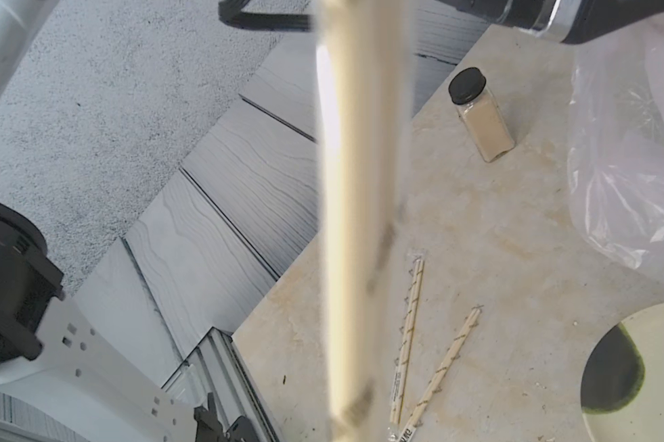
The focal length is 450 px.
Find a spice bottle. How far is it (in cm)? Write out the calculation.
Position in the image: (474, 100)
Edge pixels: (460, 72), (500, 154)
Span in pixels = sqrt((500 - 460)**2 + (154 - 72)**2) = 91 px
Physical span ~ 10.8 cm
Distance = focal length * physical span / span in pixels = 450 * 10.8 / 91 = 53.4 cm
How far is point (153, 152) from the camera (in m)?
0.609
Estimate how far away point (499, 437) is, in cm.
40.4
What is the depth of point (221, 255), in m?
0.713
